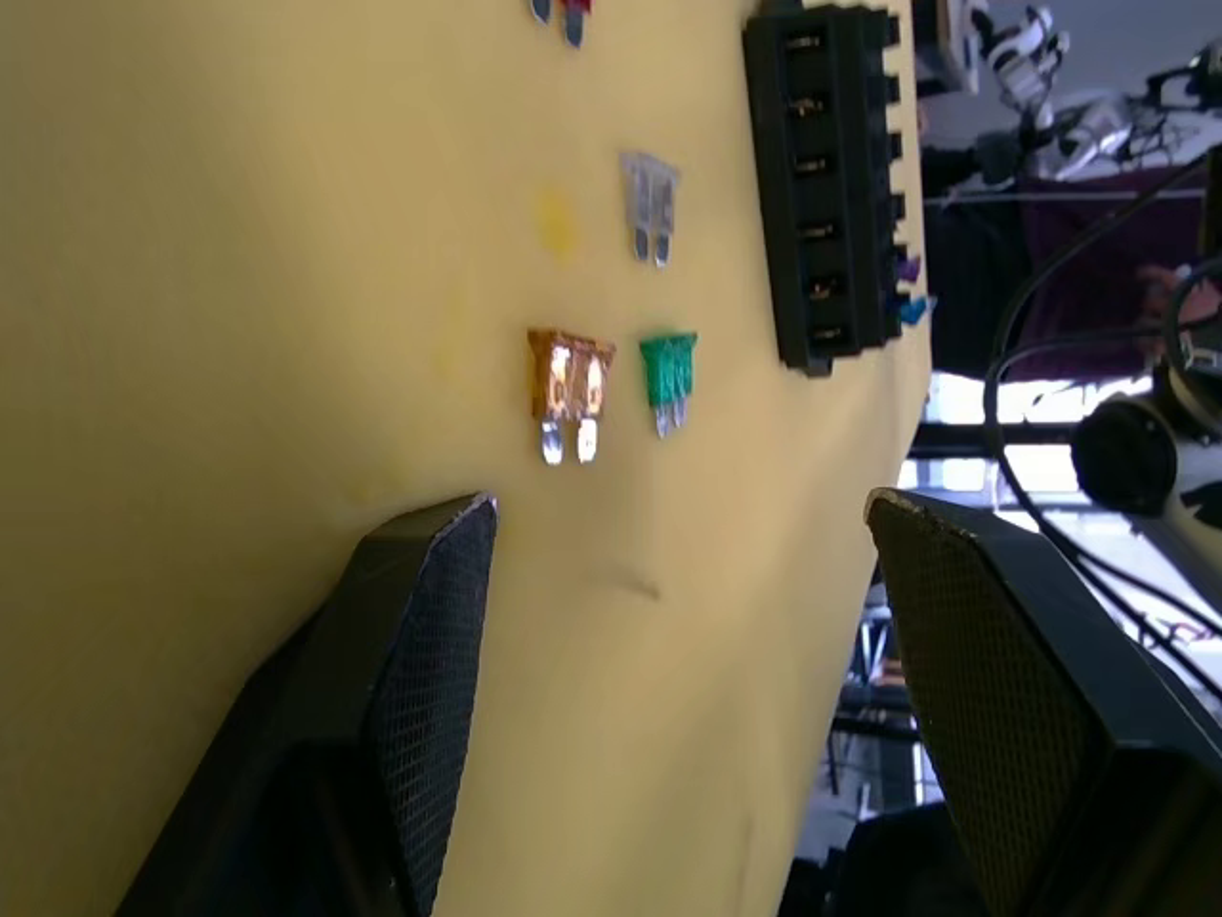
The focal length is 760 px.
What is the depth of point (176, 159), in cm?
6.2
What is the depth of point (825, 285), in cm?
21.4
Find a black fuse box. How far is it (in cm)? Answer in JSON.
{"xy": [821, 90], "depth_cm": 19.6}
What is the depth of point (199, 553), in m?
0.064
